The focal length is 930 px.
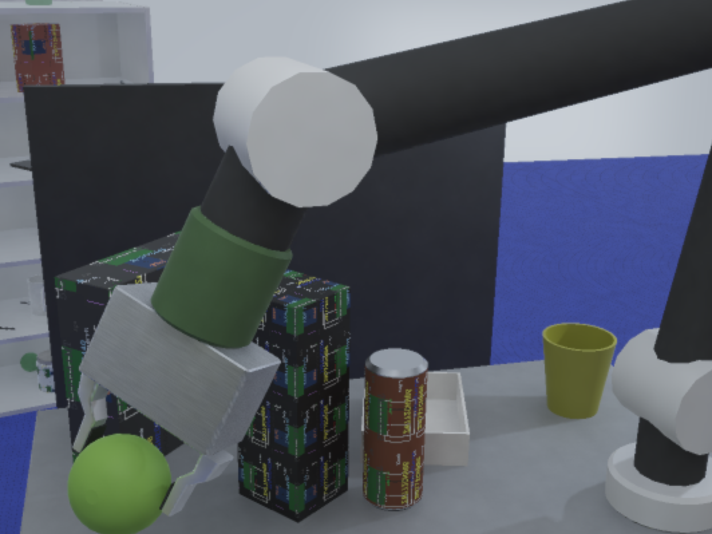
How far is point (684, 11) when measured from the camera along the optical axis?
636 millimetres

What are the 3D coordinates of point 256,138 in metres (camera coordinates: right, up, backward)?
(-0.056, 0.072, -0.523)

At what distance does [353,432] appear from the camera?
3.054 ft

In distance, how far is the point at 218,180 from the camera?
565 mm

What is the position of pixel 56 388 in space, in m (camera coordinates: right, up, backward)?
(-0.429, -0.175, -1.331)

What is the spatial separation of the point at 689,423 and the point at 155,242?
0.51 metres

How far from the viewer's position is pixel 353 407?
0.98 m

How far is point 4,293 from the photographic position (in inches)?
106.65

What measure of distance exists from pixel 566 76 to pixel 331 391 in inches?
12.85

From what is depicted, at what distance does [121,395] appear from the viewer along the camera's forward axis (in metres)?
0.59

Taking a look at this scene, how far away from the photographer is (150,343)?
584mm

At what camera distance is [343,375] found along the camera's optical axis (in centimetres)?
78.5

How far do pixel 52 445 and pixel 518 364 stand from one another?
1.733 feet

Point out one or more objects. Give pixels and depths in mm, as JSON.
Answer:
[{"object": "can", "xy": [394, 428], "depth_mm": 768}, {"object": "cup", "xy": [576, 368], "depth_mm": 938}, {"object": "box", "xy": [301, 400], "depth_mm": 747}]
